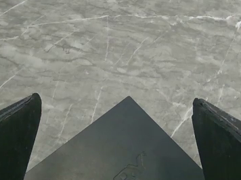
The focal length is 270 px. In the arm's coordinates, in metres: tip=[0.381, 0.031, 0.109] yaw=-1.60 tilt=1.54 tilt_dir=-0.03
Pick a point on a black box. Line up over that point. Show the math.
Black box: at (114, 177)
Where the gripper would land: (105, 148)
Offset right in the picture ≈ 0.009 m
Offset up in the picture ≈ -0.021 m
Picture right, in the arm's axes = (cos(yaw), sin(yaw)) = (cos(-1.60), sin(-1.60)) = (-0.029, -1.000)
Picture up, in the arm's axes = (-sin(yaw), cos(yaw)) = (1.000, -0.029)
Move = offset right * picture right + offset up * picture up = 0.009 * (-0.029, -1.000) + (-0.021) * (1.000, -0.029) = (-0.021, -0.008) m
Target = tip + move = (0.381, 0.031) + (-0.021, -0.008) = (0.360, 0.023) m
Length of the move = sqrt((-0.021)^2 + (-0.008)^2) = 0.022 m
Lined up to begin with (within 0.02 m)? 0.022 >= 0.02, so no
